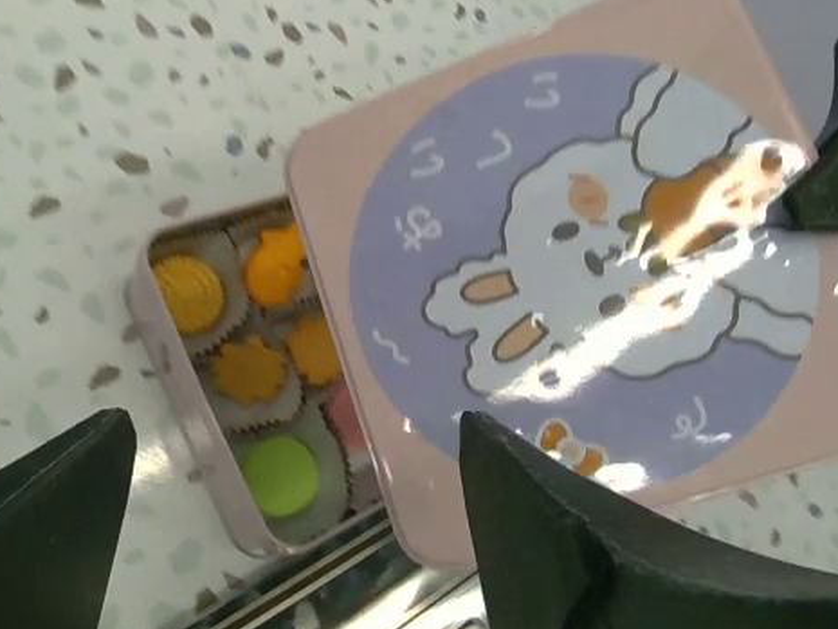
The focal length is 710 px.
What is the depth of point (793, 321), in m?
0.234
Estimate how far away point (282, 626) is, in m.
0.374
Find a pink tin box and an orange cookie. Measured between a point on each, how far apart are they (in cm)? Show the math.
Pink tin box: pixel (550, 247), depth: about 25.6 cm
Orange cookie: pixel (251, 373), depth: about 38.8 cm
Gap across the image: about 13.7 cm
Depth gap = 38.8 - 25.6 = 13.2 cm
Straight-line distance = sqrt(gap across the image^2 + depth gap^2) = sqrt(13.7^2 + 13.2^2) = 19.0 cm
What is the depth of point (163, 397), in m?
0.393
